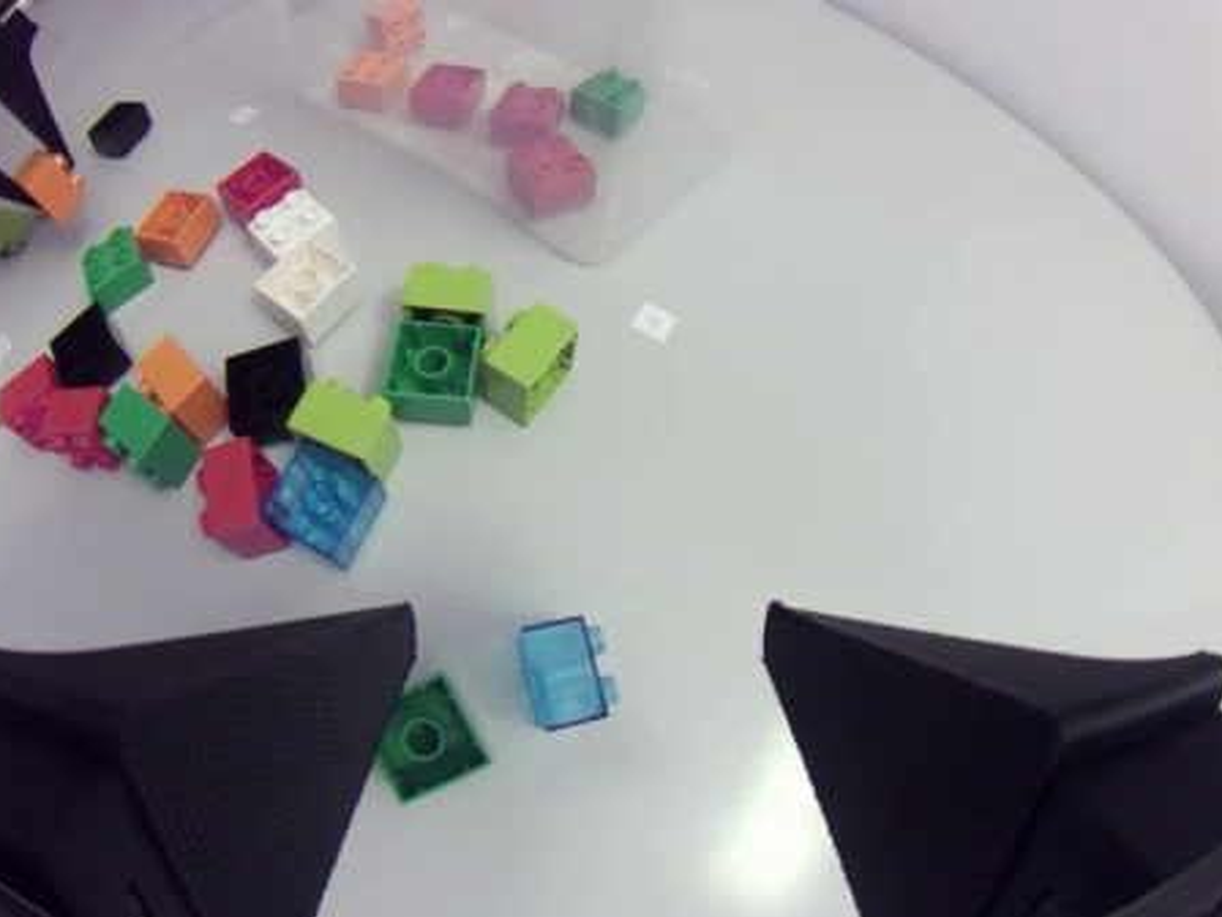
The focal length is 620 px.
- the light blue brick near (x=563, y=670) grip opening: 23 mm
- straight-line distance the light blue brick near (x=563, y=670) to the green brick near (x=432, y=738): 48 mm
